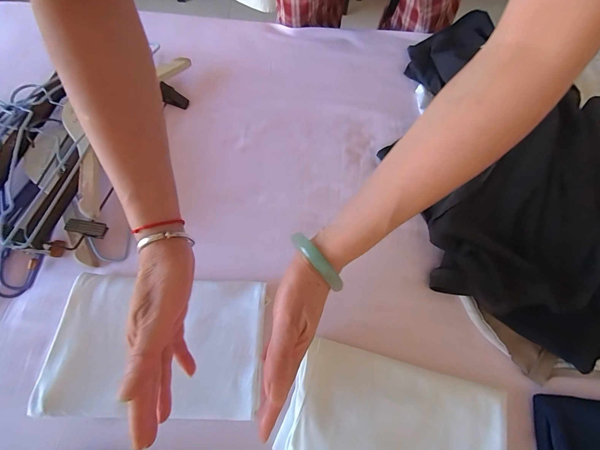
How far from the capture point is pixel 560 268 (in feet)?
1.178

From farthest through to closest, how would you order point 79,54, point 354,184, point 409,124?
point 409,124 → point 354,184 → point 79,54

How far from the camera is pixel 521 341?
372mm

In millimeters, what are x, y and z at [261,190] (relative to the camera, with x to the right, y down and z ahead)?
(-59, -54, 437)

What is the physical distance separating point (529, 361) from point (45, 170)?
0.700 meters

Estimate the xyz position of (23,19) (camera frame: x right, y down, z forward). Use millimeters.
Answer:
(-528, -393, 542)

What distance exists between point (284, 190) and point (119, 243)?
246mm

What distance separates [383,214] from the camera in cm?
22.9

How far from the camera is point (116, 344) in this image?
1.109 feet

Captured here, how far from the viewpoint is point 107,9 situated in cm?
22.9

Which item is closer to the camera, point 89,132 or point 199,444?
point 89,132

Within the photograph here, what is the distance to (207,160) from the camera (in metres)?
0.437

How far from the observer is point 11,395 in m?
0.326

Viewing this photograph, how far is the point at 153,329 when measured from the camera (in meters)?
0.221

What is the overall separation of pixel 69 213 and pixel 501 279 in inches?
22.80

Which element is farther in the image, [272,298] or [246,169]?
[246,169]

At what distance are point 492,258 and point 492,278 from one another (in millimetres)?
25

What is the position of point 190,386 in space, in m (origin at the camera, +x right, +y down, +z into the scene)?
(-0.126, 0.185, 0.326)

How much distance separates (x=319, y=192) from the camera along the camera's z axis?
17.37 inches

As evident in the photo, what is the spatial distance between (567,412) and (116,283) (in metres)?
0.574

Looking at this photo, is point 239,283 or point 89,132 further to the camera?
point 239,283

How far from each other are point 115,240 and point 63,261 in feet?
0.237

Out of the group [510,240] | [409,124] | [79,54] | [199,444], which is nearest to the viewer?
[79,54]
